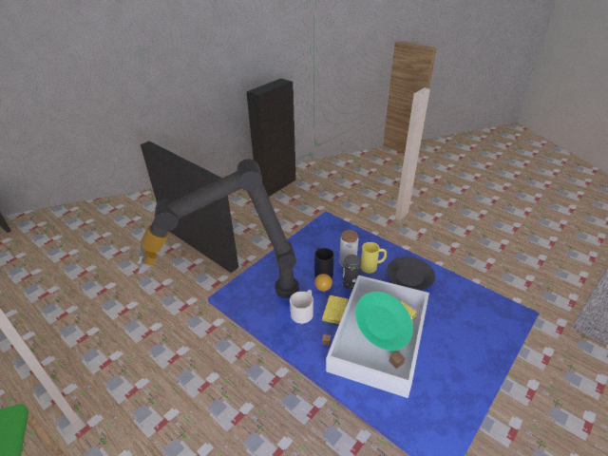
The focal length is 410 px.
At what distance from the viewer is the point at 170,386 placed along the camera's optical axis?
2122 millimetres

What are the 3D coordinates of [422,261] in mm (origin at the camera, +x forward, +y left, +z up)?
(1688, -482, -137)

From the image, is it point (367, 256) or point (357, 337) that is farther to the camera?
point (367, 256)

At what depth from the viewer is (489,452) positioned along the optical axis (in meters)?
1.846

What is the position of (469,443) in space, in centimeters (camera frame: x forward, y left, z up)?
(114.5, -45.8, -59.5)

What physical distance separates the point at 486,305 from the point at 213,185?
42.19 inches

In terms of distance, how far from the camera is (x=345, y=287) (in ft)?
5.243

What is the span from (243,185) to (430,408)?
2.823ft

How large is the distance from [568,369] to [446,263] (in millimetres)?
910

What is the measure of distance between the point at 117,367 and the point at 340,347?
1431 mm

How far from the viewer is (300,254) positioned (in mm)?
1764

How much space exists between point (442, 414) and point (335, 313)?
1.506 feet

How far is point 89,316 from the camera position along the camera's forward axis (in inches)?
97.82

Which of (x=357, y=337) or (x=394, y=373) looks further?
(x=357, y=337)

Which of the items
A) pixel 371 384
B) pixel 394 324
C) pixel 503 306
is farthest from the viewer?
pixel 503 306

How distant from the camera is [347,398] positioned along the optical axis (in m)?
1.252

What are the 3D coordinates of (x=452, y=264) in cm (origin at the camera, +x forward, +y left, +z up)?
(279.2, -100.2, -24.7)

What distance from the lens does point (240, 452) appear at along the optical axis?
1.862 m

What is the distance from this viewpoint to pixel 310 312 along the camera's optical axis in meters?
1.458

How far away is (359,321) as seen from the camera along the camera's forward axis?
1339 mm

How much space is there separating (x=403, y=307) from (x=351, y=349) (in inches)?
8.91

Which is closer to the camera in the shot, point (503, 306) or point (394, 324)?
point (394, 324)

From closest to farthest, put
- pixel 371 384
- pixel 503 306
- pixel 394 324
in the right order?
pixel 371 384
pixel 394 324
pixel 503 306
